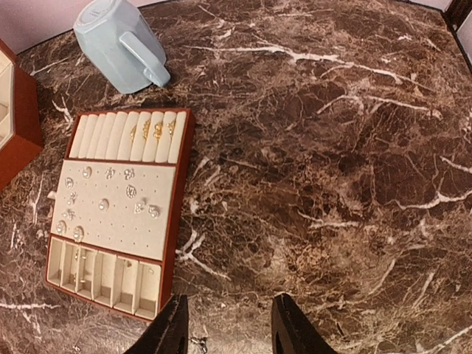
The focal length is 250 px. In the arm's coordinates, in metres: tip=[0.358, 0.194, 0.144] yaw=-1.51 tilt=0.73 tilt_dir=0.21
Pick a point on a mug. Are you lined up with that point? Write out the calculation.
Mug: at (115, 37)
Spot straight below the gripper: (250, 273)
Offset right in the image ≈ -0.120 m
Offset up in the image ≈ 0.219 m
Image right, in the arm's axes = (cos(yaw), sin(yaw)) = (cos(-1.51), sin(-1.51)) = (0.061, -0.998)
Image up, in the arm's axes = (-sin(yaw), cos(yaw)) = (0.998, 0.061)
Move = offset right × image right + offset up × image up = -0.120 × (0.061, -0.998) + 0.219 × (0.998, 0.061) = (0.211, 0.133) m
Target = tip + move = (0.358, 0.194) + (0.211, 0.133) = (0.569, 0.327) m
Length of the move = √(0.211² + 0.133²) = 0.249 m
Lined up (within 0.02 m)? 0.249 ≥ 0.02, so no
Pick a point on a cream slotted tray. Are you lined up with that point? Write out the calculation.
Cream slotted tray: at (120, 193)
Spot straight below the gripper: (250, 273)
Offset right in the image ≈ -0.125 m
Offset up in the image ≈ 0.075 m
Image right, in the arm's axes = (cos(yaw), sin(yaw)) = (cos(-1.51), sin(-1.51)) = (0.061, -0.998)
Image up, in the arm's axes = (-sin(yaw), cos(yaw)) = (0.998, 0.061)
Move = offset right × image right + offset up × image up = -0.125 × (0.061, -0.998) + 0.075 × (0.998, 0.061) = (0.067, 0.129) m
Target = tip + move = (0.358, 0.194) + (0.067, 0.129) = (0.425, 0.323) m
Length of the move = √(0.067² + 0.129²) = 0.145 m
Lined up (within 0.02 m)? 0.145 ≥ 0.02, so no
